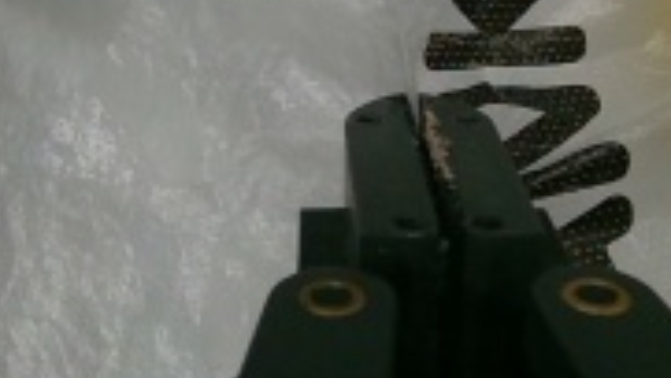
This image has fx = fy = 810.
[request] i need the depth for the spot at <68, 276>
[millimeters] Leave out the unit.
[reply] 145
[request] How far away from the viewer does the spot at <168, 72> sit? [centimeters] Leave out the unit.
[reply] 16.9
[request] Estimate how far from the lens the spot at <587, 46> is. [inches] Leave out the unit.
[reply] 6.2
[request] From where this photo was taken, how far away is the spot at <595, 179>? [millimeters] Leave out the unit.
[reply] 141
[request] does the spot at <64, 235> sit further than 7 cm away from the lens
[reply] Yes.
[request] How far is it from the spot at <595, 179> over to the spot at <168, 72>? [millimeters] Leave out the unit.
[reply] 88
